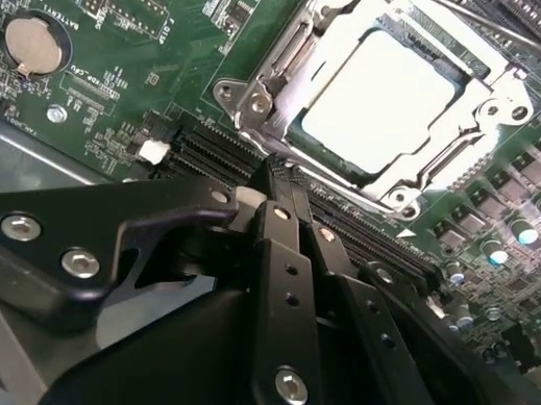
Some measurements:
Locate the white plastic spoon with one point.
Not in this picture
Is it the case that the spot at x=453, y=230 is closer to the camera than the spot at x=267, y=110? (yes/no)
No
